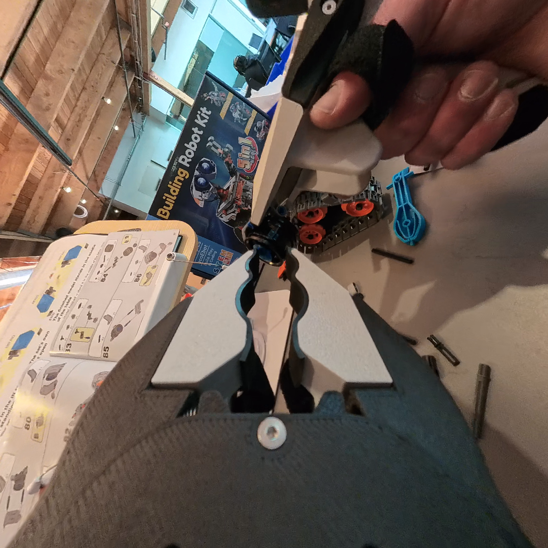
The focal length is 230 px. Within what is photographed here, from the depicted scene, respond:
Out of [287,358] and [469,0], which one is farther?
[287,358]

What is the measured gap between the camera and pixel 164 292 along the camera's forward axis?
0.282 metres

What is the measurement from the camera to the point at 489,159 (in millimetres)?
187

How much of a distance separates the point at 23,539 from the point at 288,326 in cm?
29.7

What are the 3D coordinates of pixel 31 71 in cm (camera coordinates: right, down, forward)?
(-318.8, -266.6, 302.3)

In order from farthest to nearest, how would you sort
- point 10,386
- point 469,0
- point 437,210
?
point 10,386, point 437,210, point 469,0

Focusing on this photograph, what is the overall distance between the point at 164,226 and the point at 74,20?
5.375 metres

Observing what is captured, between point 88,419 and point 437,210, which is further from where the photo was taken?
point 437,210

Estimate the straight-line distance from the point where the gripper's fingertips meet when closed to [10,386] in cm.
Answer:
37.0

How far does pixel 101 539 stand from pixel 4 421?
1.221 ft

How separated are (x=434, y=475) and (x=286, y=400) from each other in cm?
26.7

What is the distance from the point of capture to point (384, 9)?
0.097 metres

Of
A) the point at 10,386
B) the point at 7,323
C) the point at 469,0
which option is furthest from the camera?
the point at 7,323

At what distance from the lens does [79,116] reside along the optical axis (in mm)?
4165

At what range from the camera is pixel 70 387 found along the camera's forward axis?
24.1 centimetres

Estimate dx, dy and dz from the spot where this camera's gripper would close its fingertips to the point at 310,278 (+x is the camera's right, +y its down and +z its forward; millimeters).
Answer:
(17, 18, -47)

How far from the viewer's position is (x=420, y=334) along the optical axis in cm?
18.4

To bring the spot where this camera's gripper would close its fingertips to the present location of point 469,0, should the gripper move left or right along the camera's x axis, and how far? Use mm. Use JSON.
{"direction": "right", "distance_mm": 79}

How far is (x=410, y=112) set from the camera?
4.78 inches

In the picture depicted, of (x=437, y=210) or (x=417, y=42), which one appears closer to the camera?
(x=417, y=42)

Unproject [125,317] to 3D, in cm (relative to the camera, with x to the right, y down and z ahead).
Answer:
(-17.9, 5.3, 27.7)

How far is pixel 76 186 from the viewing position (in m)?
4.924

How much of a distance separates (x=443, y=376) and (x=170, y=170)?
436 mm

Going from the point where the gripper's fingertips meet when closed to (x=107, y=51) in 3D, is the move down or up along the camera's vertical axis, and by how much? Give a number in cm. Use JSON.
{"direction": "up", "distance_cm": 409.9}

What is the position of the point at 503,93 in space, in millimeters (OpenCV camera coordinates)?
(109, -86, 110)

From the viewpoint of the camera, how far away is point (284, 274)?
0.386 m

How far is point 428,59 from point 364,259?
0.173 meters
